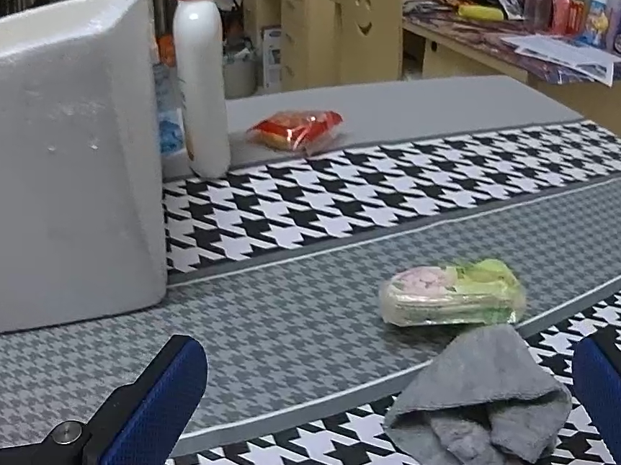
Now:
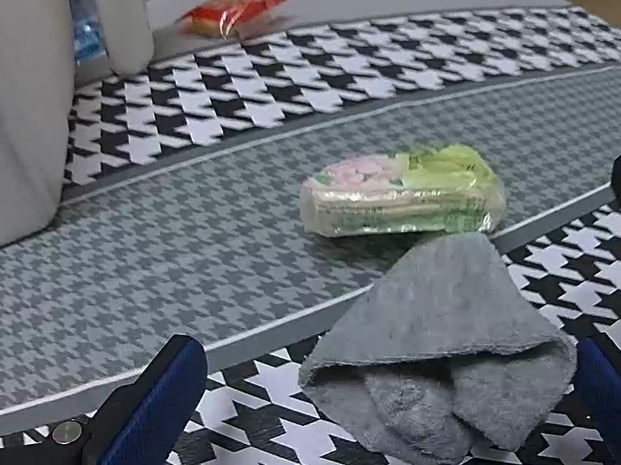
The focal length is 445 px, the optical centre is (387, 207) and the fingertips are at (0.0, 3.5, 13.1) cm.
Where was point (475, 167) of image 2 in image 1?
[505, 277]
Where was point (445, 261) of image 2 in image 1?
[484, 343]
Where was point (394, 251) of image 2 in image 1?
[444, 337]
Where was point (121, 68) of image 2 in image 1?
[203, 171]
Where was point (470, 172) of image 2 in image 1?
[502, 281]
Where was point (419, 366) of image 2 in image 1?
[470, 411]
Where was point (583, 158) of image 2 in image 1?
[587, 263]
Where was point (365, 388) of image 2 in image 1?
[430, 428]
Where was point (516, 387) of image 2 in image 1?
[533, 421]
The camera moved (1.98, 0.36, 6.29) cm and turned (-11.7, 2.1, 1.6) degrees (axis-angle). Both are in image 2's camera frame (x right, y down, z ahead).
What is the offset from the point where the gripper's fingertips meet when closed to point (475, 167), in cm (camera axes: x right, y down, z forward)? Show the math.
Match in image 1: (505, 277)
Lens distortion: too large to triangulate
Estimated depth ~ 16.1 cm
Right of the camera = (x - centre x) * depth / focal length = (475 - 387) * 16.1 / 445 = 3.2 cm
Down from the camera = (y - centre y) * depth / focal length = (167 - 207) * 16.1 / 445 = -1.4 cm
From the fingertips = (right, down, depth) - fingertips = (3.2, -1.4, 16.1) - (0.0, 3.5, 13.1) = (3.2, -4.9, 3.0) cm
Between the fingers? no
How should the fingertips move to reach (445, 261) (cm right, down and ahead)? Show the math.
Match in image 1: (484, 343)
Lens distortion: too large to triangulate
Estimated depth ~ 13.4 cm
Right of the camera = (x - centre x) * depth / focal length = (445 - 387) * 13.4 / 445 = 1.7 cm
Down from the camera = (y - centre y) * depth / focal length = (261 - 207) * 13.4 / 445 = 1.6 cm
From the fingertips = (right, down, depth) - fingertips = (1.7, 1.6, 13.4) - (0.0, 3.5, 13.1) = (1.7, -1.9, 0.3) cm
Between the fingers? maybe
